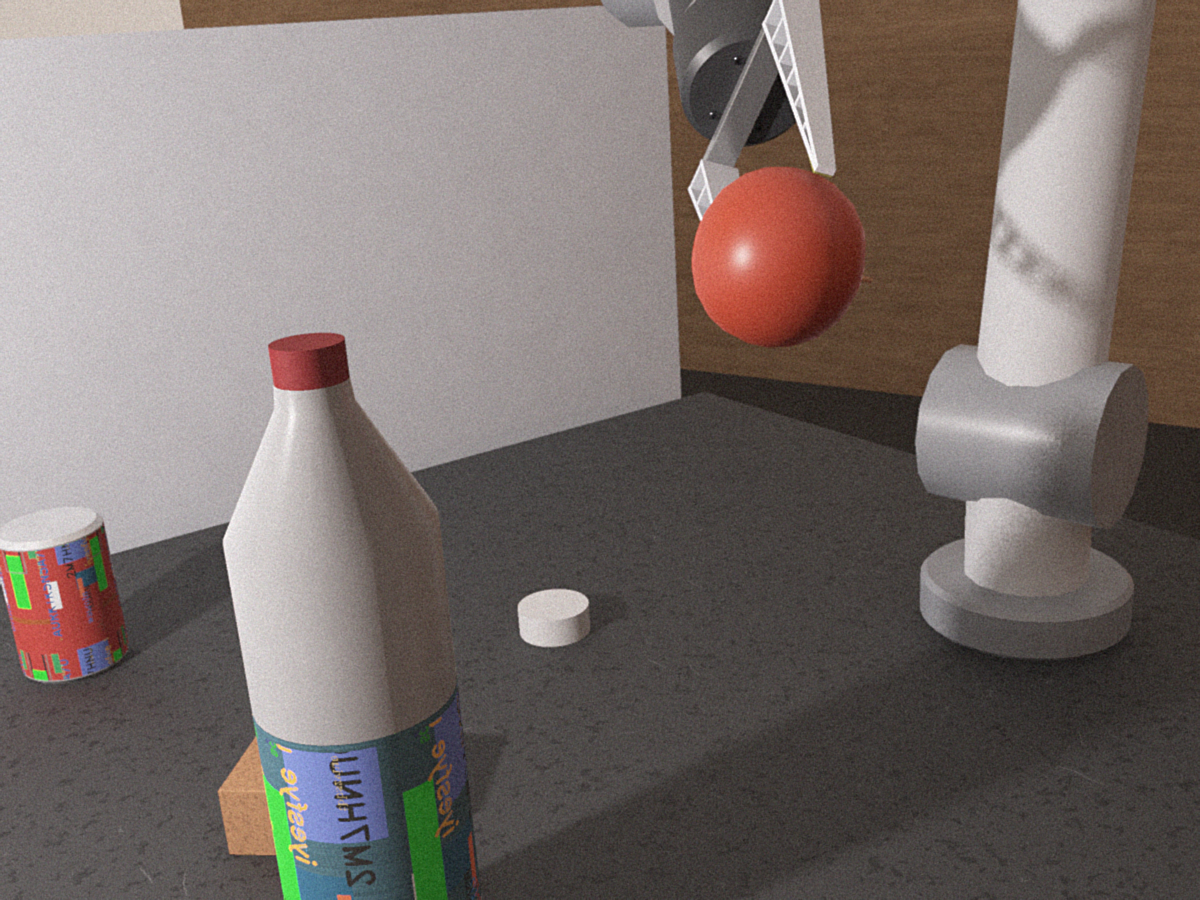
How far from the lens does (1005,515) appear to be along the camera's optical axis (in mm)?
841

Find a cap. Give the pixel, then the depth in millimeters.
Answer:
(554,617), 898 millimeters

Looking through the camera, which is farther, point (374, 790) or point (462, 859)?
point (462, 859)

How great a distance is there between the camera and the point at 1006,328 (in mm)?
821

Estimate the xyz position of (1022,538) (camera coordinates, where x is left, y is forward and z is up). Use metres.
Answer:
(-0.285, 0.841, -0.060)

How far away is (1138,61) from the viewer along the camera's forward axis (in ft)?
2.563

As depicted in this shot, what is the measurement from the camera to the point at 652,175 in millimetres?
1446

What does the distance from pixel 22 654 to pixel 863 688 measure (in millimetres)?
590

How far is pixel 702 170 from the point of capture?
68.2cm

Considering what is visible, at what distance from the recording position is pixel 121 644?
917 millimetres

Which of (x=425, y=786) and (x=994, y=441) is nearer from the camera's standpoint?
(x=425, y=786)

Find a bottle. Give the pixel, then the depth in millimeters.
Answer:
(349, 648), 490 millimeters

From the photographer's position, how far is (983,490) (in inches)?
33.20

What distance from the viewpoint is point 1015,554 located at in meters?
0.847

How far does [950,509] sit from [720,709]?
39.0 centimetres

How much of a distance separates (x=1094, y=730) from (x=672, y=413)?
2.380ft

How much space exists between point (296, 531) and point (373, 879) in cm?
15.7

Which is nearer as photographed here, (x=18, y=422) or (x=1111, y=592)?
(x=1111, y=592)

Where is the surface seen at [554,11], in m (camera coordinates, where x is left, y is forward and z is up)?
(0.048, 1.322, 0.464)
